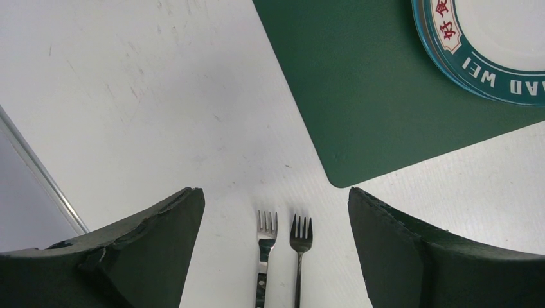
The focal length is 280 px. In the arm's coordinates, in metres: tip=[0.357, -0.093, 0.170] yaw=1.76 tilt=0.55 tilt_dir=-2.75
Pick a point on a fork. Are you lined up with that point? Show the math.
Fork: pixel (267, 224)
Going straight down, the gripper lands at: (293, 125)
Error right in the picture ≈ -0.028 m
Error up in the picture ≈ -0.122 m
Picture right, in the arm's axes = (cos(yaw), sin(yaw)) = (cos(1.76), sin(1.76)) = (-0.188, 0.982)
Picture up, in the arm's axes = (-sin(yaw), cos(yaw)) = (-0.982, -0.188)
Move = error right × picture right + error up × picture up = -0.028 × (-0.188, 0.982) + (-0.122) × (-0.982, -0.188) = (0.125, -0.005) m
Goal = tip + move = (0.357, -0.093) + (0.125, -0.005) = (0.482, -0.098) m
Length of the move = √(0.125² + (-0.005)²) = 0.125 m
Lined up (within 0.02 m)? 0.125 ≥ 0.02, so no
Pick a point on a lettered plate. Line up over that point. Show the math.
Lettered plate: pixel (485, 32)
Going straight down, the gripper lands at: (293, 125)
Error right in the picture ≈ 0.160 m
Error up in the picture ≈ 0.089 m
Picture right, in the arm's axes = (cos(yaw), sin(yaw)) = (cos(1.76), sin(1.76)) = (-0.188, 0.982)
Picture up, in the arm's axes = (-sin(yaw), cos(yaw)) = (-0.982, -0.188)
Move = error right × picture right + error up × picture up = 0.160 × (-0.188, 0.982) + 0.089 × (-0.982, -0.188) = (-0.117, 0.140) m
Goal = tip + move = (0.357, -0.093) + (-0.117, 0.140) = (0.240, 0.047) m
Length of the move = √((-0.117)² + 0.140²) = 0.182 m
Lined up to begin with (within 0.02 m)? 0.182 ≥ 0.02, so no
